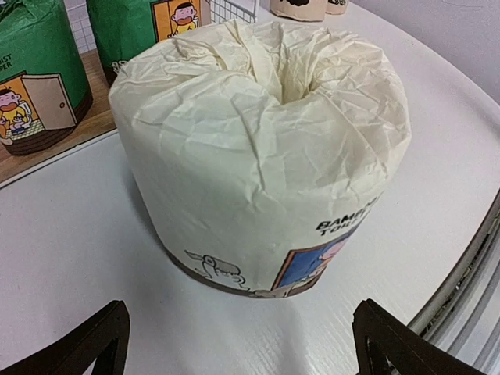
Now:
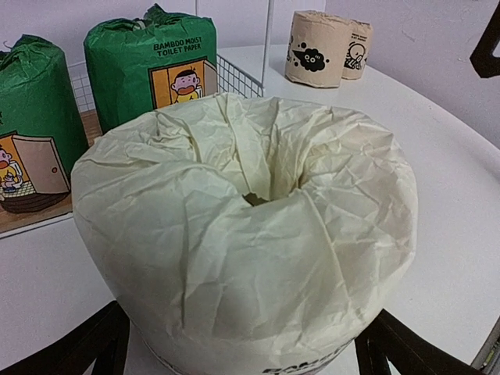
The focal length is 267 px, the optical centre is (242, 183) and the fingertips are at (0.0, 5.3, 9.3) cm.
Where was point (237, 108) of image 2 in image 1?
[247, 31]
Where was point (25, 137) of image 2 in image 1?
[34, 76]
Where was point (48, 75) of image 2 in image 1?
[53, 16]
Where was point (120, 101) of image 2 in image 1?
[123, 34]
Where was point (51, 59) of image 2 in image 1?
[54, 2]
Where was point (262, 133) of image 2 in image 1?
[271, 51]
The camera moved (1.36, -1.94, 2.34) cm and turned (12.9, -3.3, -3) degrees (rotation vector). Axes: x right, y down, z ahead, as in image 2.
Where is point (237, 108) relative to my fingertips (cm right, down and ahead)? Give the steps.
Same point in image 1: (247, 31)
Lens distortion: noticeable, but triangulation still works here
With the camera's turn undone = (247, 31) rotated by (-12.9, 3.3, 3) degrees = (267, 103)
Parallax in x = 267 - 237 = 30 px
Pixels from centre = 267 - 242 = 25 px
Depth = (focal length * move right - pixels from centre * move ahead) / parallax = (267 * 1.36 - 25 * 2.34) / 30 = (363.12 - 58.5) / 30 = 304.62 / 30 = 10.2 cm
Right of the camera = (x - centre x) * depth / focal length = (237 - 242) * 10.2 / 267 = -0.2 cm
Down from the camera = (y - centre y) * depth / focal length = (108 - 183) * 10.2 / 267 = -2.9 cm
Offset = (right, down, depth) - fingertips = (-0.2, -2.9, 10.2) - (0.0, 5.3, 9.3) = (-0.2, -8.2, 0.9) cm
Would closing now pinch that exact spot? no
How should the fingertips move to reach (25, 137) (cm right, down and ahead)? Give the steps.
Same point in image 1: (34, 76)
Lens distortion: too large to triangulate
Estimated depth ~ 14.5 cm
Right of the camera ~ -15.6 cm
Down from the camera ~ -3.3 cm
Offset = (right, down, depth) - fingertips = (-15.6, -3.3, 14.5) - (0.0, 5.3, 9.3) = (-15.6, -8.6, 5.2) cm
Would closing now pinch that exact spot? no
